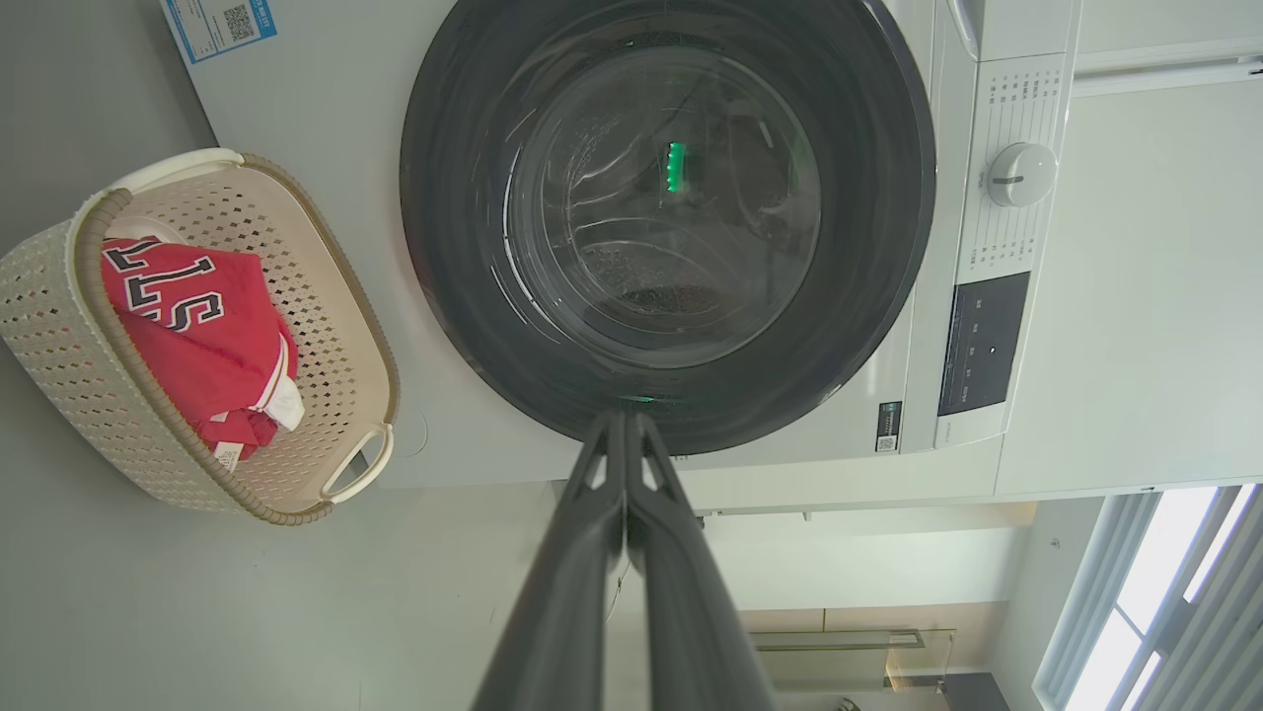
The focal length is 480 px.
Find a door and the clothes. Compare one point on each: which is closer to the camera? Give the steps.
Door: pixel (671, 227), depth ~ 48.8 cm
Clothes: pixel (198, 335), depth ~ 32.3 cm
Comparison: 32.3 < 48.8
Closer: clothes
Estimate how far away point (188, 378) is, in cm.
32.1
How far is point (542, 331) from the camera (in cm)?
49.1
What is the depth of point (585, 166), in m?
0.462
